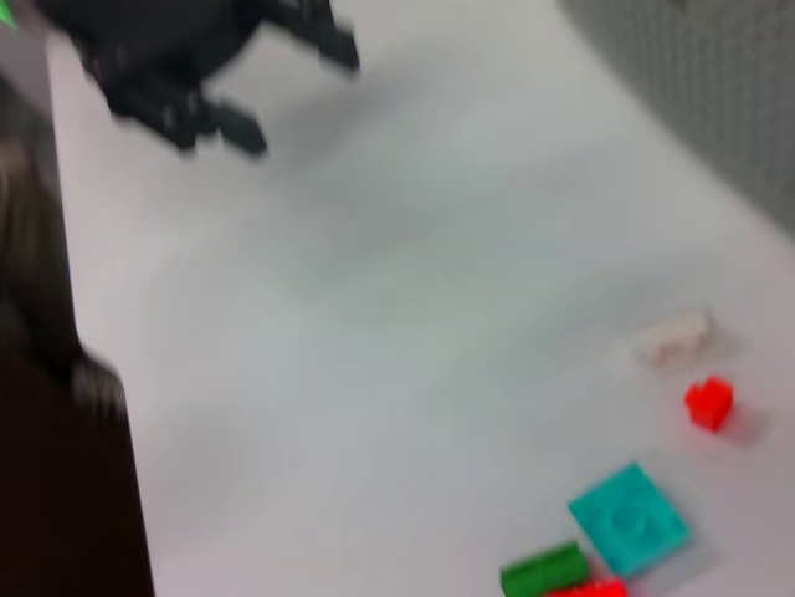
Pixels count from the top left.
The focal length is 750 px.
distance from camera to the red block at 711,401:
0.293 meters
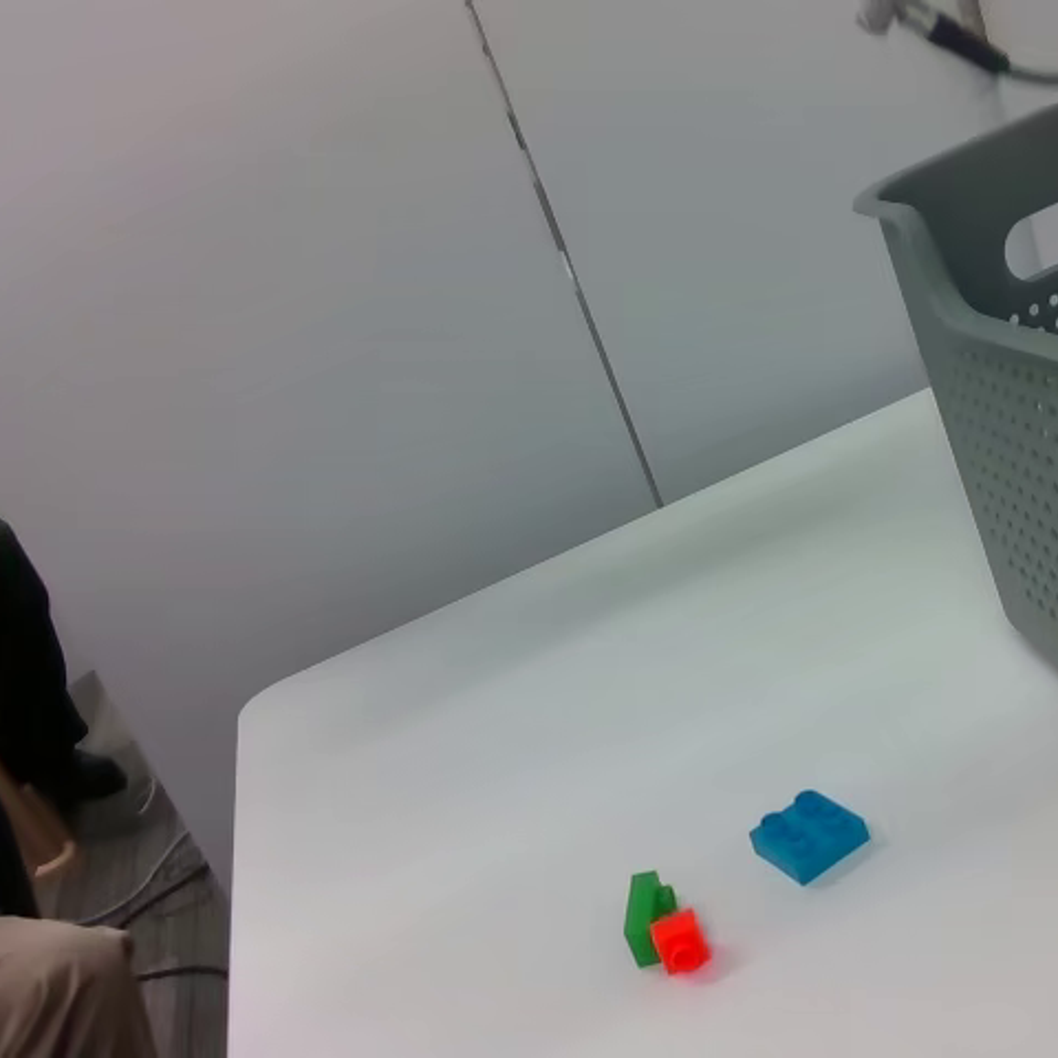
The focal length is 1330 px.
distance from camera to the small red block at 675,935:
0.460 meters
